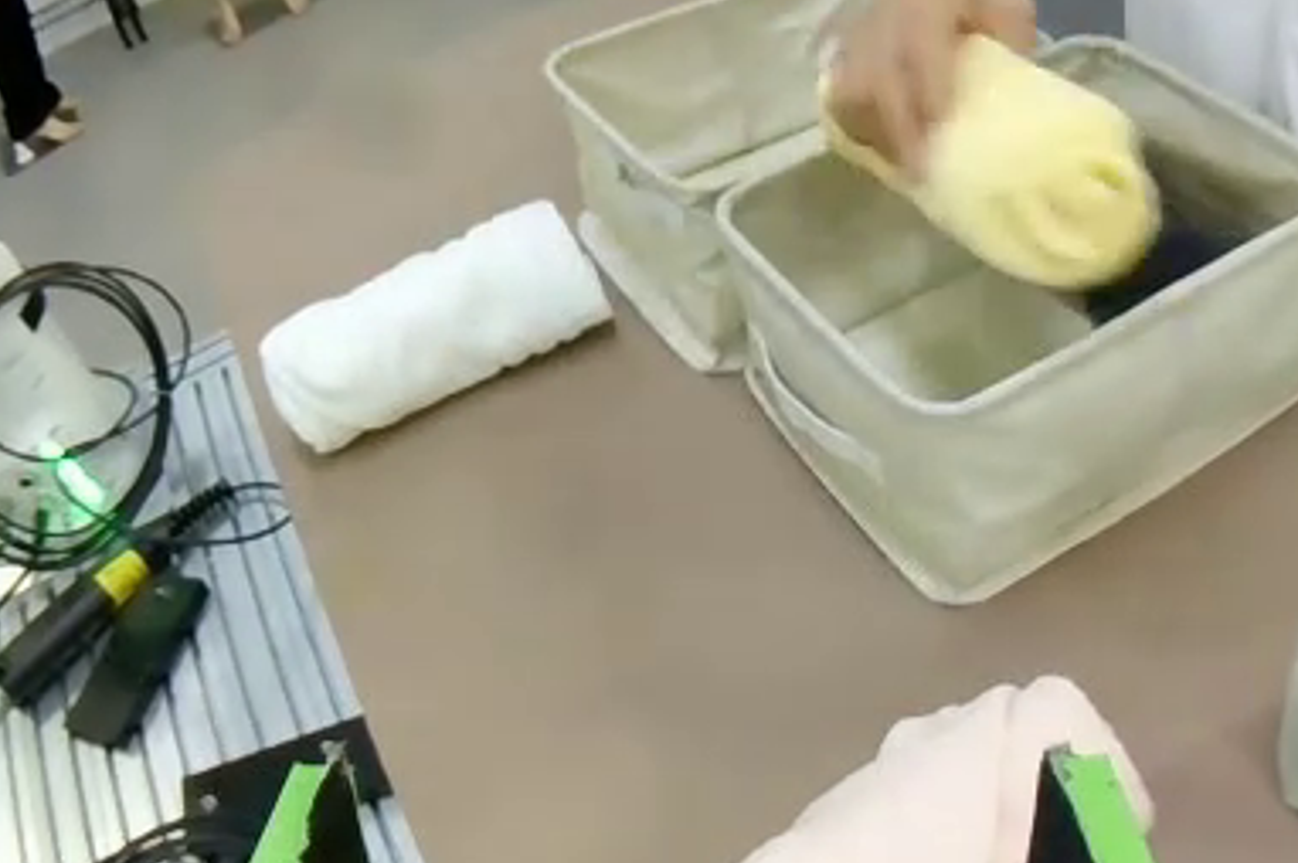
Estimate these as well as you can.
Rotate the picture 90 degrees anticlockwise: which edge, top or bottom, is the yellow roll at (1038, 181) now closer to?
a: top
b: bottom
a
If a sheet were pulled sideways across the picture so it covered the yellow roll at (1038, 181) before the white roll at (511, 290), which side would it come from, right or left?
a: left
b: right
b
